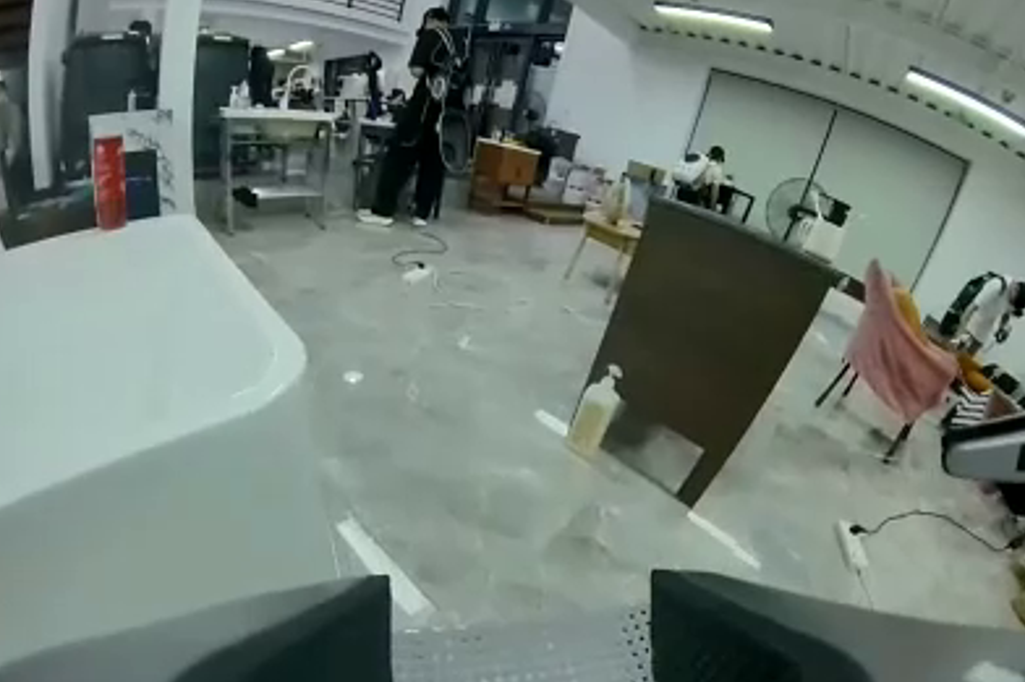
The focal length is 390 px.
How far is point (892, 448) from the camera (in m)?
1.621
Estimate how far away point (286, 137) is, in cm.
207.0
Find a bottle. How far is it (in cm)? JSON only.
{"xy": [600, 401], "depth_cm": 109.3}
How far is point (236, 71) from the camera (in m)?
1.859
